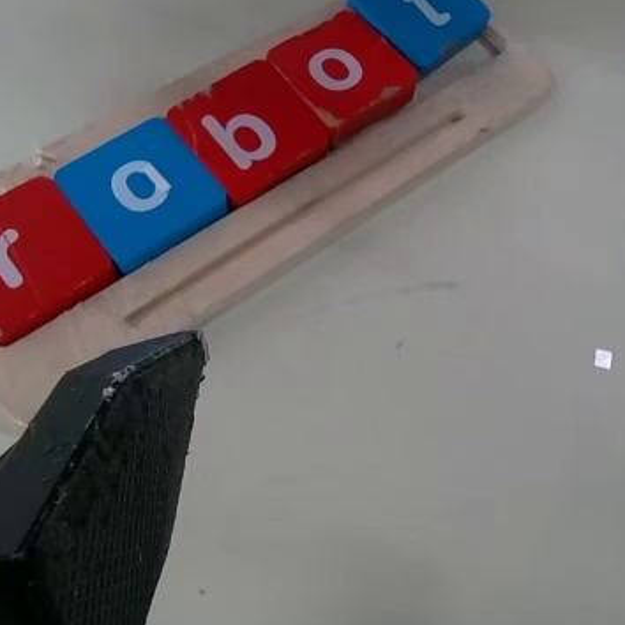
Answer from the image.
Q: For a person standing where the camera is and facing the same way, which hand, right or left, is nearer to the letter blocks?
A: Left.
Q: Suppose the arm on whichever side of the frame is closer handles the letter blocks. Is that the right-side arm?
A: No.
